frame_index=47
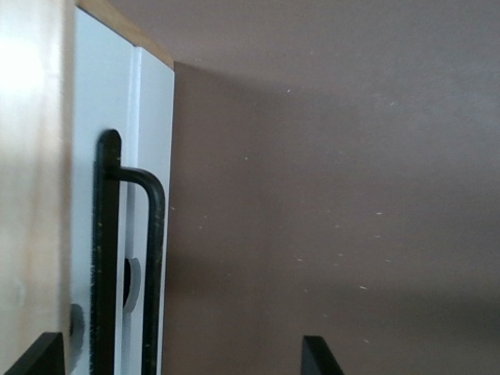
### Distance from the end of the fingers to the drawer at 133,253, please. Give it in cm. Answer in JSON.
{"value_cm": 9.7}

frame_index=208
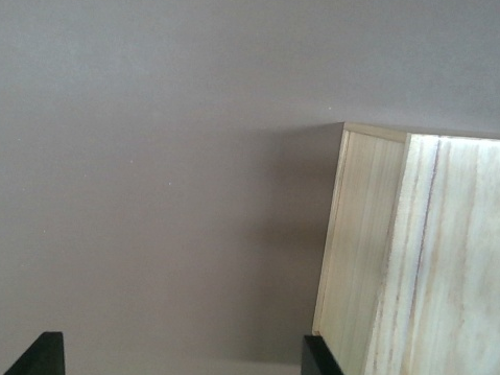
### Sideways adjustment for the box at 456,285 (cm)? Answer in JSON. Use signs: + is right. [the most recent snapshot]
{"right_cm": 27.1}

